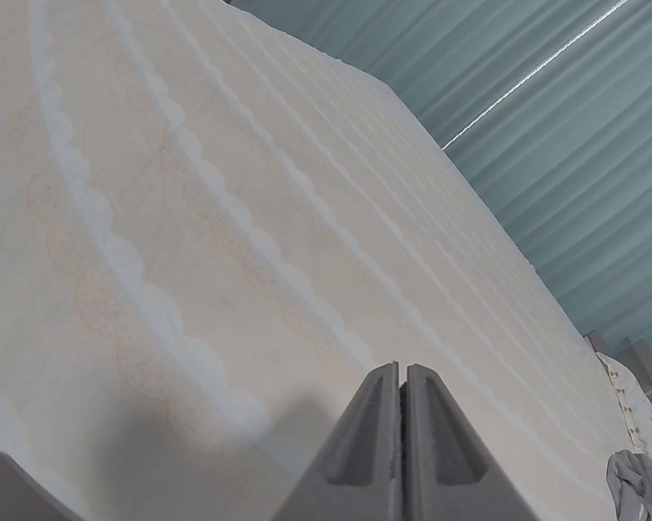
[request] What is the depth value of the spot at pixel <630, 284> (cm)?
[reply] 96.6cm.
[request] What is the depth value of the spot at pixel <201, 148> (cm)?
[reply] 18.8cm.
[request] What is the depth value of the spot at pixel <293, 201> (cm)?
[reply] 22.3cm.
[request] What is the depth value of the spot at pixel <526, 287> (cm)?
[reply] 63.4cm.
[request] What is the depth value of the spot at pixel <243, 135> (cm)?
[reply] 22.5cm.
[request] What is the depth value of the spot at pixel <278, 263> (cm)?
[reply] 18.2cm.
